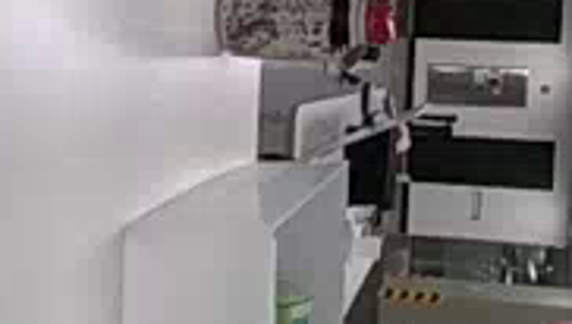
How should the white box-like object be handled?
Gently, by its sides, keeping it level.

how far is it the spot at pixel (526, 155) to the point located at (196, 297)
8771 mm

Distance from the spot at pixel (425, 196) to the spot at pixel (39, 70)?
8966 mm

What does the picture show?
It shows a blurry, sideways indoor view of a white box-like object beside a pale surface, with black and white panels in the background.

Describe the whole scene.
The view is blurry and looks turned on its side, with a large pale surface filling the left. A white box-like shape sits at the lower middle with a bit of green inside it, and a speckled item and something red are at the top. On the right are black and white panels and a strip with black and orange stripes.

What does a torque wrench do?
It tightens a bolt or nut to a set amount of turning force.

